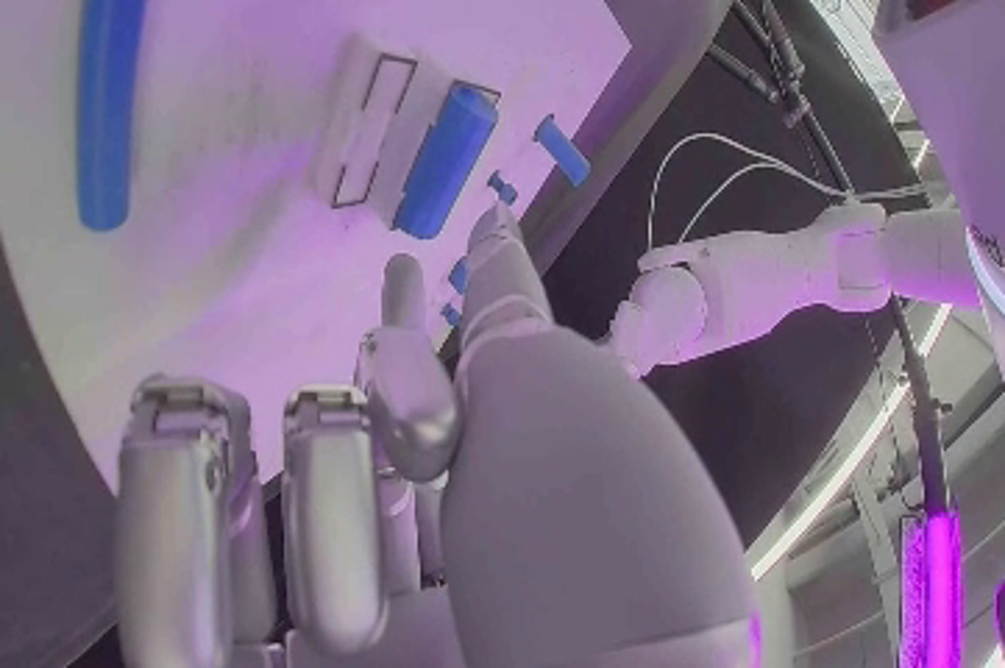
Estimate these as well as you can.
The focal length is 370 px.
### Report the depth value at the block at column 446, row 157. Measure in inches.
6.1 inches

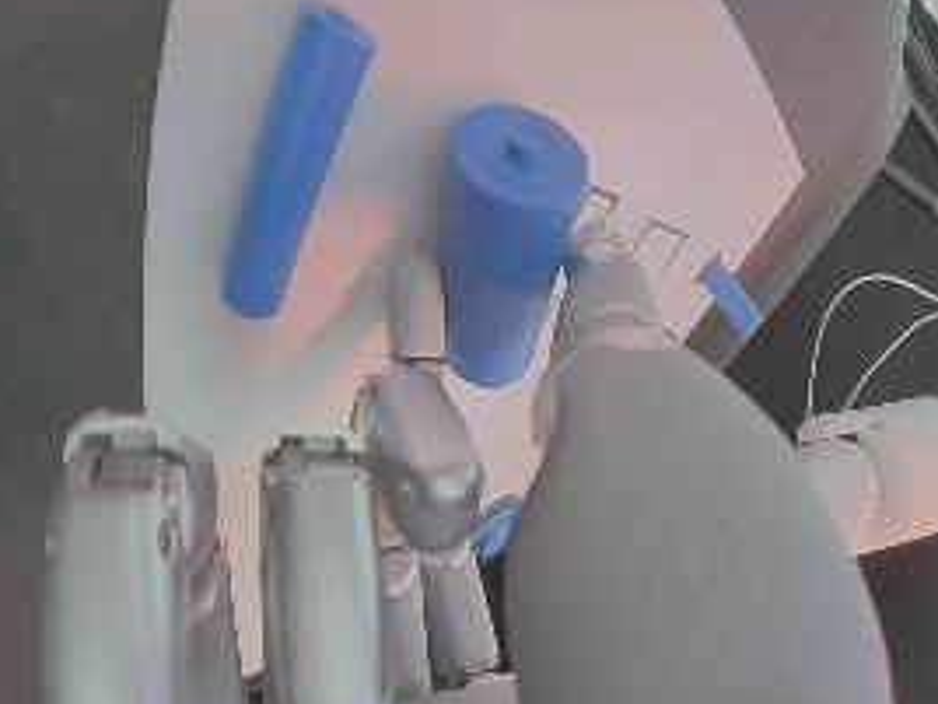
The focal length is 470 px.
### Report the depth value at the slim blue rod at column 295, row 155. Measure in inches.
3.2 inches

